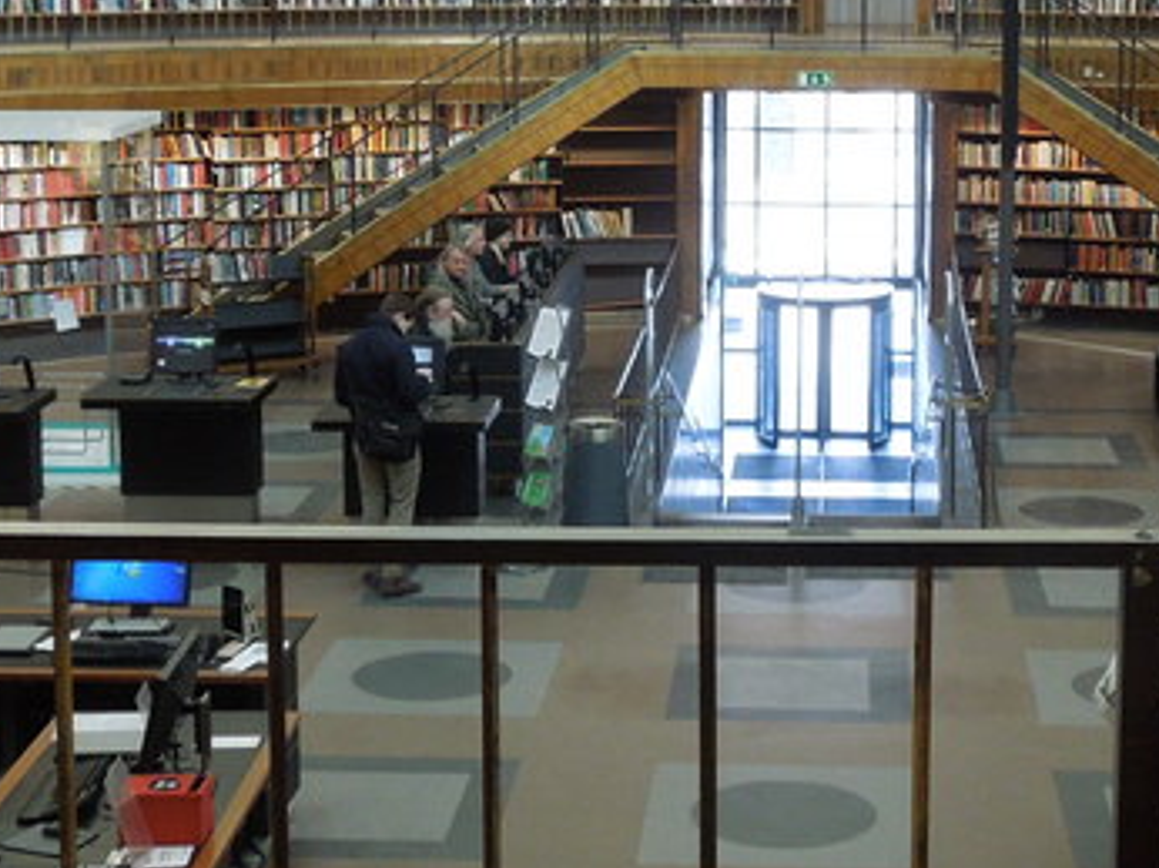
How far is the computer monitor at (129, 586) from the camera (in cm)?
674.6
